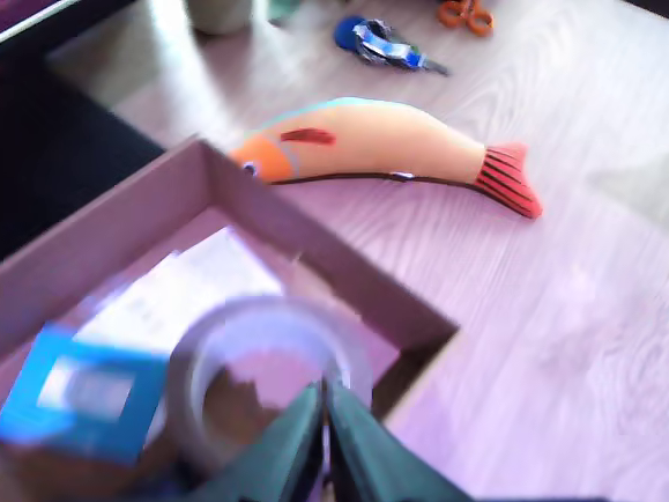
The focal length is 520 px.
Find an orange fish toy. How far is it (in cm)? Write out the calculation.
Pixel: (341, 135)
Endpoints: (254, 131), (522, 168)
Span in the image = sqrt((522 - 254)**2 + (168 - 131)**2) = 271 px
Physical span ~ 19.7 cm
Depth = focal length * physical span / span in the image = 520 * 19.7 / 271 = 37.8 cm
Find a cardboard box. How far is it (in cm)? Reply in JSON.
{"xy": [190, 193], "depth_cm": 34.8}
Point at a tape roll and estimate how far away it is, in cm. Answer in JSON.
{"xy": [251, 324], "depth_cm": 27.9}
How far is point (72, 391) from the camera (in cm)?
30.3
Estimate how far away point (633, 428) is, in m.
0.320
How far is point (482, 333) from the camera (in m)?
0.345
